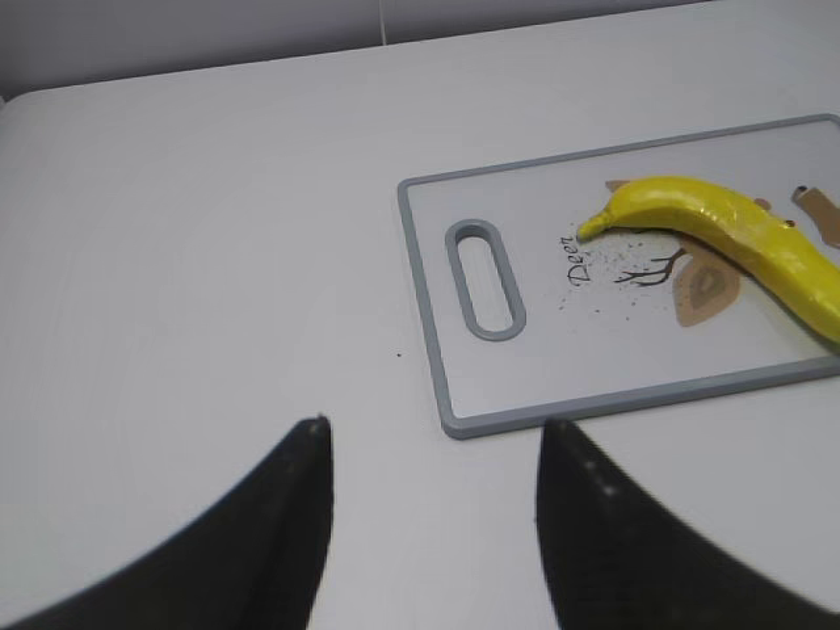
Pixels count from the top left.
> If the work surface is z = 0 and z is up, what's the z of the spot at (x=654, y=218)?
0.8 inches
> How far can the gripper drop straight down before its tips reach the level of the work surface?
9.0 inches
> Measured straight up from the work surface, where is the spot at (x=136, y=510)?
0.0 inches
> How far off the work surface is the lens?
13.4 inches
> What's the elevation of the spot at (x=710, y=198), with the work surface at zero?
1.4 inches
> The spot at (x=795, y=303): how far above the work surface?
0.7 inches
